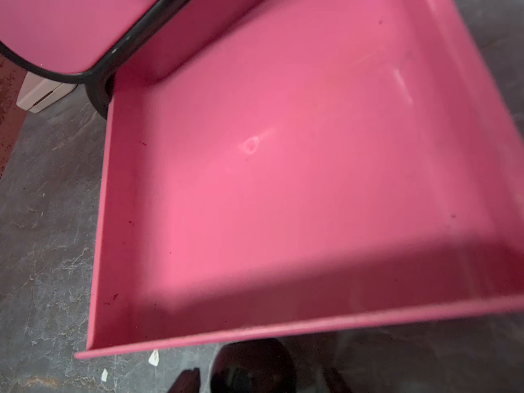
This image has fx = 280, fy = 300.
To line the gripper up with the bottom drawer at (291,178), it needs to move 1.7 centimeters to the right.
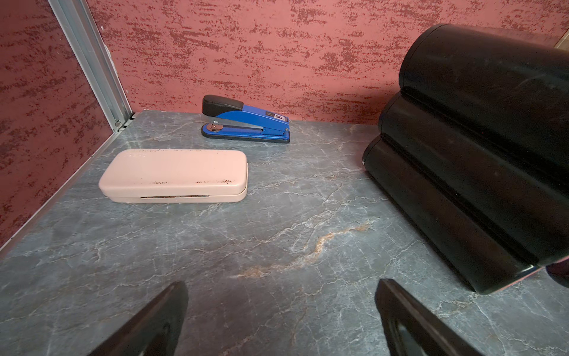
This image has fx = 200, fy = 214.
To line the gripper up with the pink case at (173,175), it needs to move 13.0 centimeters to the left.
